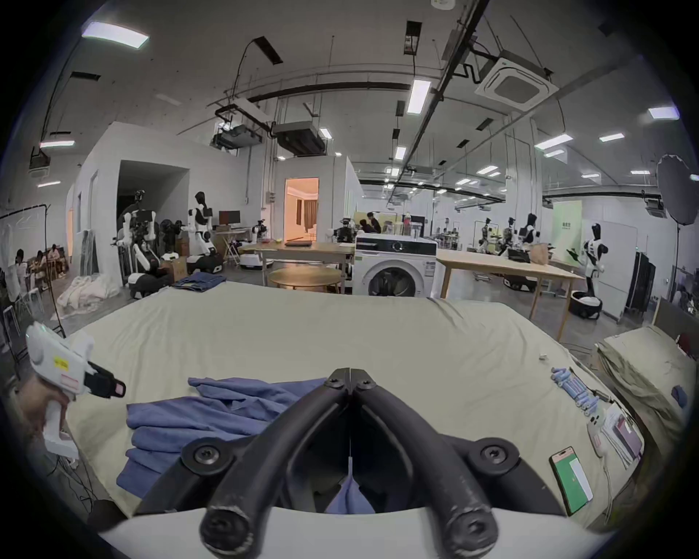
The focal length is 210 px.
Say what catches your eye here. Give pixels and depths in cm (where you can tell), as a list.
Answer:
- bed (650, 367)
- blue short-sleeved shirt (212, 416): 28.5 cm
- phone (570, 479)

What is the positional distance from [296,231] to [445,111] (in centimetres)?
672.7

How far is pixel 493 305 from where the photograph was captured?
94.6 centimetres

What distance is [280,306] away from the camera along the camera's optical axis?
87.4 cm

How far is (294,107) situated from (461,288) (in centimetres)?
752.5

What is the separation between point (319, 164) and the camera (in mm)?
5809

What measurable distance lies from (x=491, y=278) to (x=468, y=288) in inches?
52.73

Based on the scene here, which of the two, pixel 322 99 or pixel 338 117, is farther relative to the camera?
pixel 338 117

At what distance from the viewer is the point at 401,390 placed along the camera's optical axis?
1.407 feet

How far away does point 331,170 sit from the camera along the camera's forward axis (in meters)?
5.848

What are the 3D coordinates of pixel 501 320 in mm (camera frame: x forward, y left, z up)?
(767, -694, -187)

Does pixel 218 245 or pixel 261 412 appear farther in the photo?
pixel 218 245

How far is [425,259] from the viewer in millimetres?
1389

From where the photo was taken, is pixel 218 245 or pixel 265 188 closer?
pixel 218 245

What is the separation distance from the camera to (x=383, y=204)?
7812 mm

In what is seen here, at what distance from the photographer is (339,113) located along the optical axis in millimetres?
5927

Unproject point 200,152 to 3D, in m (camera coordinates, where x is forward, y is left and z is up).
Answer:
(3.608, 3.702, 3.168)

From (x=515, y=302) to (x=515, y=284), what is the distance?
0.869 m
